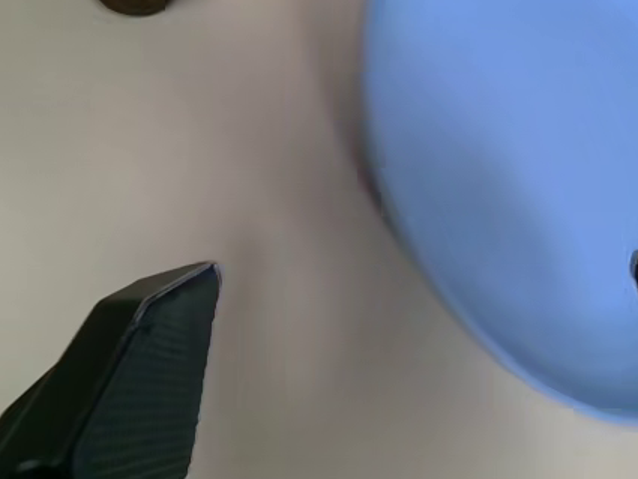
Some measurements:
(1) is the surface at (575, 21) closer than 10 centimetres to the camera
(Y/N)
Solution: N
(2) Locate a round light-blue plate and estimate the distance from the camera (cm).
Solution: (577, 135), 19 centimetres
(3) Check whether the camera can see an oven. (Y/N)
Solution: N
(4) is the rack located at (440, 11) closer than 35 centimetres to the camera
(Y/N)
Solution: There isn't a rack in this view.
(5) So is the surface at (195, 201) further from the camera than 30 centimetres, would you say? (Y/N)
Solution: N
